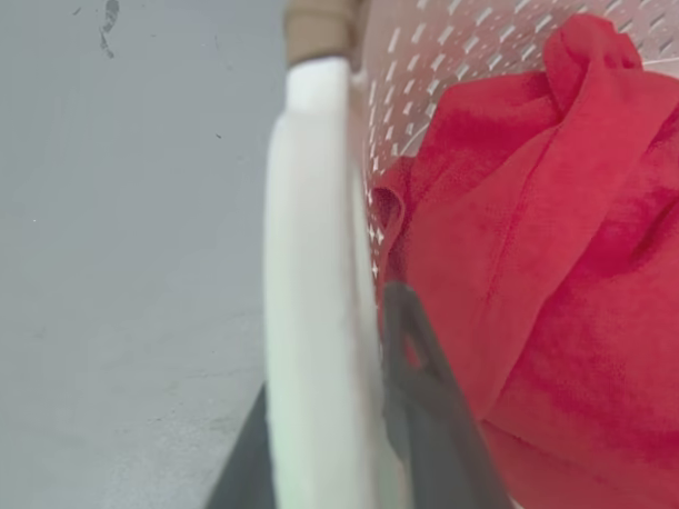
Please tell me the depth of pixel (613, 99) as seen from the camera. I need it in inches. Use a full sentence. The distance between the camera and pixel (613, 99) comes out to 7.0 in.
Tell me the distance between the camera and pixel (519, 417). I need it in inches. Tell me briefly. The camera sees pixel (519, 417) at a depth of 7.0 in.
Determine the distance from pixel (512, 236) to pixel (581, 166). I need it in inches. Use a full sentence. In the real scene, pixel (512, 236) and pixel (581, 166) are separated by 1.3 in, point to point.
